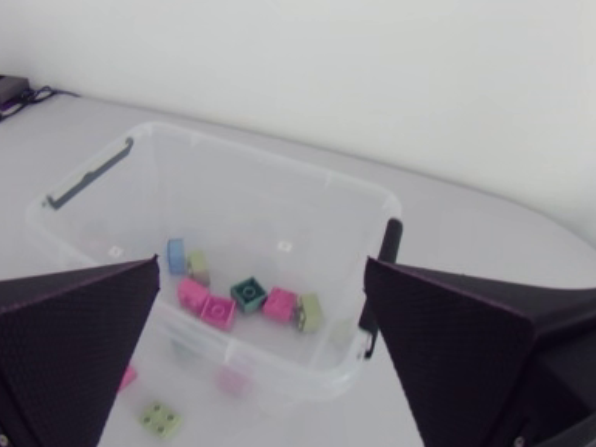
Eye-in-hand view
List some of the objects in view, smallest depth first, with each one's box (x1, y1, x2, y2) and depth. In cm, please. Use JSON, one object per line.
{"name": "clear plastic storage bin", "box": [28, 122, 401, 401], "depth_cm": 34.7}
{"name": "light green toy block", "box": [296, 294, 324, 333], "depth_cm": 35.0}
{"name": "pink toy block", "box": [201, 295, 237, 331], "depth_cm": 36.0}
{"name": "pink toy block", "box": [178, 278, 211, 314], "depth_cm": 36.4}
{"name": "pink toy block", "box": [262, 286, 297, 323], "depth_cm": 37.3}
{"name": "light green toy block", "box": [187, 251, 211, 286], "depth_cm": 40.1}
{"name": "blue toy block", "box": [167, 238, 187, 275], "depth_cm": 42.0}

